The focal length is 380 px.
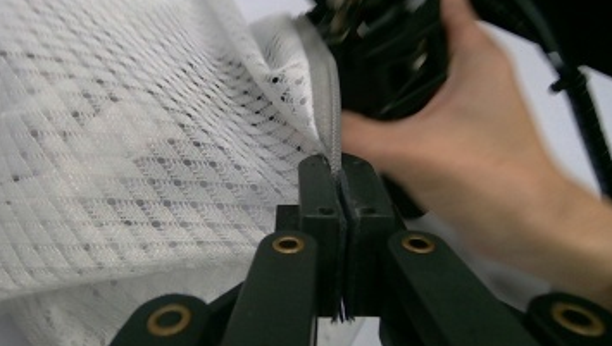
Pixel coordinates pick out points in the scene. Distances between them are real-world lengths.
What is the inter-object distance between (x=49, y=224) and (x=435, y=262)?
121 mm

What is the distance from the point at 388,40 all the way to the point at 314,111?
0.121 feet

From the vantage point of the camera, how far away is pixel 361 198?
8.3 cm

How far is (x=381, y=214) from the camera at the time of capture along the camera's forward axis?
3.03 inches

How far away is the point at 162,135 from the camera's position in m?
0.14

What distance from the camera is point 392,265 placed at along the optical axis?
0.07 m

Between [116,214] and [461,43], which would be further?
[461,43]

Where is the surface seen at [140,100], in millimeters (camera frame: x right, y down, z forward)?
(-67, -29, 149)

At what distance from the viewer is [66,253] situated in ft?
0.39

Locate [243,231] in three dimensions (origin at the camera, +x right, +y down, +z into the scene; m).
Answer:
(-0.023, 0.022, 0.139)

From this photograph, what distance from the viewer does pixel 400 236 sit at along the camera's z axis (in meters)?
0.07

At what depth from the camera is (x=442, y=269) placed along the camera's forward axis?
0.211 ft

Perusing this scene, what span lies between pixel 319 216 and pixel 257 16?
274 millimetres

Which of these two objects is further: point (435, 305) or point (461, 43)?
point (461, 43)

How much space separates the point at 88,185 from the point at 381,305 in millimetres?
107

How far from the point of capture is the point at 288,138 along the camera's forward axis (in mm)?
133

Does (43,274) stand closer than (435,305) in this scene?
No
